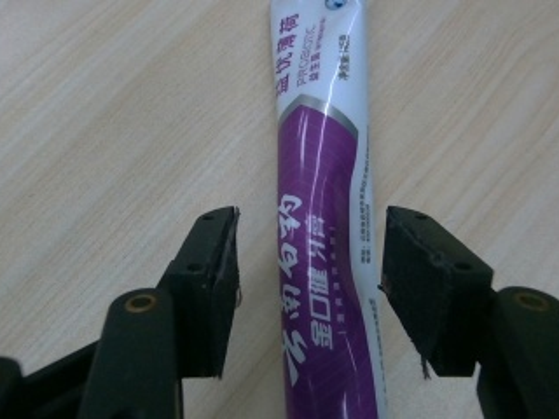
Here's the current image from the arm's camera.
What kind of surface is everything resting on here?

A light wood-grain surface

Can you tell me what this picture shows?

A purple and white tube with Chinese writing, which looks like toothpaste, lies on a pale wood-grain surface between the two black fingers of a gripper.

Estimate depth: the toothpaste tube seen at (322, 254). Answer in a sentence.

The camera is 11.5 centimetres from the toothpaste tube seen at (322, 254).

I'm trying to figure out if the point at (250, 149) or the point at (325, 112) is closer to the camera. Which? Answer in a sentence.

The nearer one is the point at (325, 112).

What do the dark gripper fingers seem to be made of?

They look like they're made of black plastic, with what seem to be brass-coloured metal fittings.

